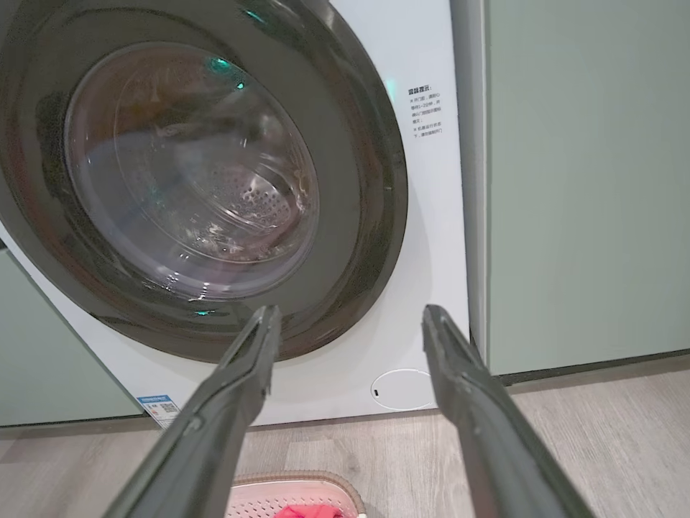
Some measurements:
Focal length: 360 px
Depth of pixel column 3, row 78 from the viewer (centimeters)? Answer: approximately 33.2 cm
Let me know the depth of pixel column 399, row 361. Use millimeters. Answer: approximately 557 mm
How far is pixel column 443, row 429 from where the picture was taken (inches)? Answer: approximately 24.2 in
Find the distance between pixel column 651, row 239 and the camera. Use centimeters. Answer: approximately 45.0 cm
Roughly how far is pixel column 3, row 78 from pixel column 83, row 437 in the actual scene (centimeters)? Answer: approximately 79.1 cm
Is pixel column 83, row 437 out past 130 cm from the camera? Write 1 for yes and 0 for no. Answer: 0
